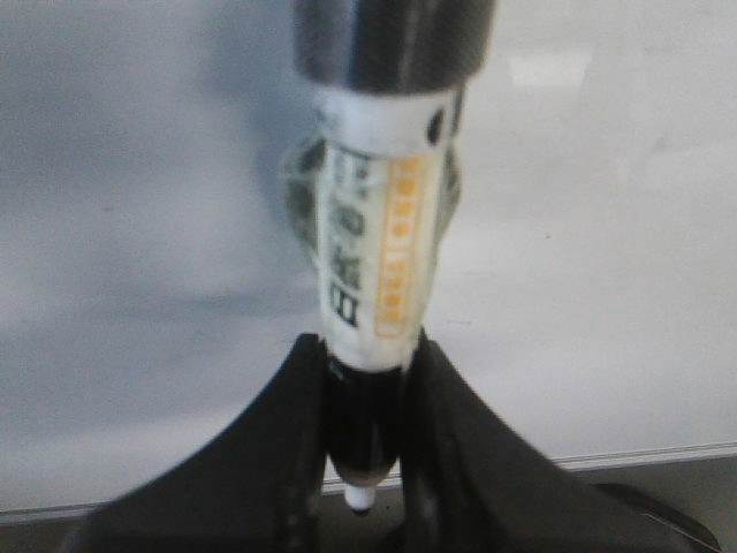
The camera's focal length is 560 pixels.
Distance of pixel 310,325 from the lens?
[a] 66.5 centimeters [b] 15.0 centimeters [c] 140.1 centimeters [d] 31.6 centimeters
b
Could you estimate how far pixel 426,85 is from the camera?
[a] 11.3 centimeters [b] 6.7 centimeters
b
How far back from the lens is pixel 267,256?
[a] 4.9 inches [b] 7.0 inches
a
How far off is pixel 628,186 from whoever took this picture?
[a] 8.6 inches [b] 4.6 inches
b
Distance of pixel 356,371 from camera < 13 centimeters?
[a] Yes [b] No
a
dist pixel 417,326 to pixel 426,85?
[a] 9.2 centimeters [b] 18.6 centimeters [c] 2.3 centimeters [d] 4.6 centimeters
d
